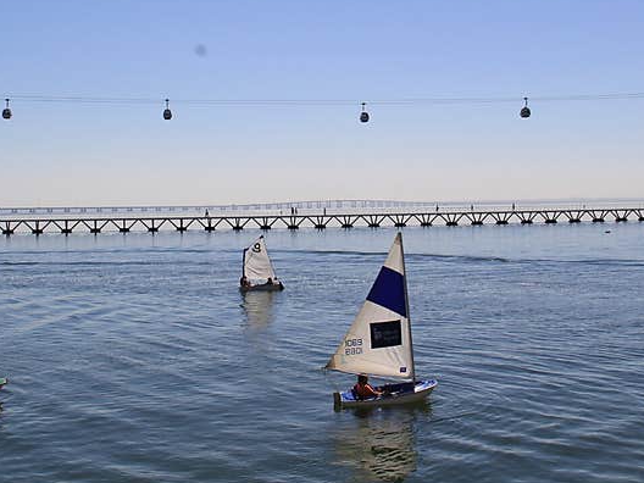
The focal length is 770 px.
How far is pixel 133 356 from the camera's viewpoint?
47.5 m

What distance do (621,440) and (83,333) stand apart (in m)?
40.6

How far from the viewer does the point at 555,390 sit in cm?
3678

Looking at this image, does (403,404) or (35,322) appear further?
(35,322)

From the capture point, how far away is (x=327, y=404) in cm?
3560

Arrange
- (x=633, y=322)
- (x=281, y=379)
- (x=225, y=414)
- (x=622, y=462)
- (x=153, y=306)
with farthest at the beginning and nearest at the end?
(x=153, y=306)
(x=633, y=322)
(x=281, y=379)
(x=225, y=414)
(x=622, y=462)

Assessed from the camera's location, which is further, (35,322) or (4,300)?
(4,300)

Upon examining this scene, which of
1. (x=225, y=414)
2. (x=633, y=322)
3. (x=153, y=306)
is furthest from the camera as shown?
(x=153, y=306)

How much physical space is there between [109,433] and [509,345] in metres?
27.7

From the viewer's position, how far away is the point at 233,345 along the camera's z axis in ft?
168

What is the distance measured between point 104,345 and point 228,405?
64.3 feet

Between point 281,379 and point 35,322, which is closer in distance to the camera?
point 281,379

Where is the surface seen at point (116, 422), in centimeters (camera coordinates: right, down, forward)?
(-873, 770, 3216)

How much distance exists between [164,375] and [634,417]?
23.8 metres

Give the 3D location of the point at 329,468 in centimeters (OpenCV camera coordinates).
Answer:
(26, 784, 2634)

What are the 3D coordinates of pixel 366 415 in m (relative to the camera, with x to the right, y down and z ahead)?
(1.93, 7.62, 33.56)

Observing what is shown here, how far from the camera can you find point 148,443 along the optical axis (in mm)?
29107

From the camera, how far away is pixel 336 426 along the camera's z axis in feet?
105

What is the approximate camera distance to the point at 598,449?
27606mm

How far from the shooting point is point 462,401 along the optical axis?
116 ft

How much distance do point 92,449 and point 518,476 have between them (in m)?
15.4

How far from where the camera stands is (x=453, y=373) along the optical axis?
41.3 m

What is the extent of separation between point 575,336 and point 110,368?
30745 millimetres
